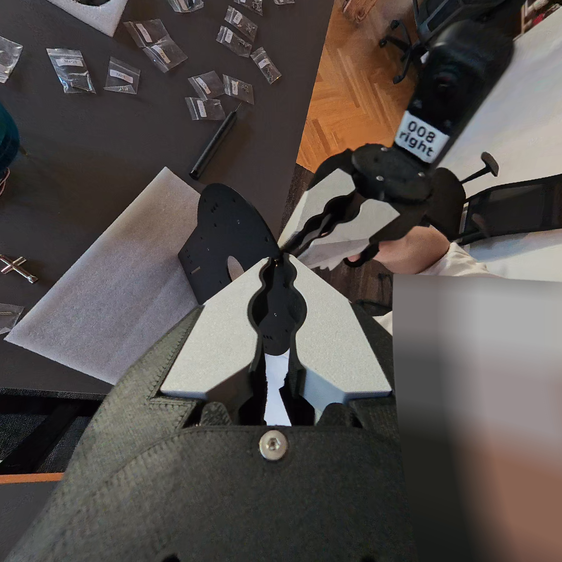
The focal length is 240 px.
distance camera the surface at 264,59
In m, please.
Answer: The surface at 264,59 sits about 0.494 m away.
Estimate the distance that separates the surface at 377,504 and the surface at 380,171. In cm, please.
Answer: It's about 21.3 cm.
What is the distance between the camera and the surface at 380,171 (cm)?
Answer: I'd estimate 19.7 cm.
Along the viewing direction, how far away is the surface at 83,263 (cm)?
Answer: Roughly 32.7 cm.
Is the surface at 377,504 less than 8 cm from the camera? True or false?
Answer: true
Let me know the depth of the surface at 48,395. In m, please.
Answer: About 1.060 m.
